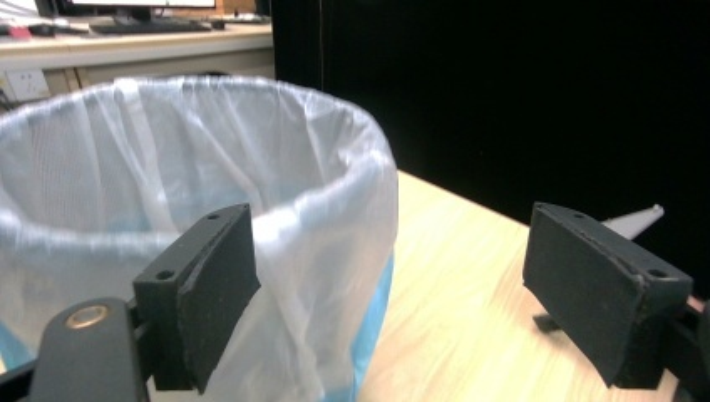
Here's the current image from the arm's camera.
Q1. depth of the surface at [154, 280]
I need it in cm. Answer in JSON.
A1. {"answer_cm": 6.4}

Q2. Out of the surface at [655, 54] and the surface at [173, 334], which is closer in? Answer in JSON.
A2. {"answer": "surface at [173, 334]"}

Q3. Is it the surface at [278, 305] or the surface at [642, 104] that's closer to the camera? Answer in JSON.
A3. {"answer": "surface at [278, 305]"}

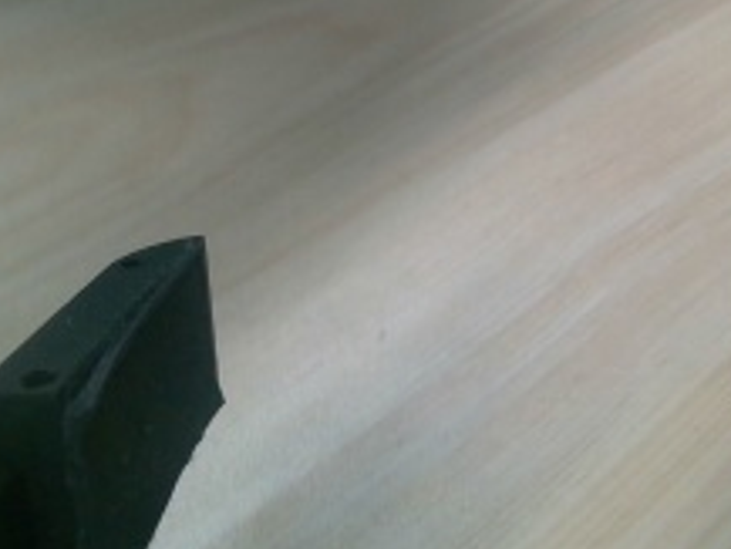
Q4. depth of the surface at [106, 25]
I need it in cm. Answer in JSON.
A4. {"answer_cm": 21.1}

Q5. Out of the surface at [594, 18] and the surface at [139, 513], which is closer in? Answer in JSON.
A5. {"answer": "surface at [139, 513]"}

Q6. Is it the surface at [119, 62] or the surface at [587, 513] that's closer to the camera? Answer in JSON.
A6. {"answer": "surface at [587, 513]"}

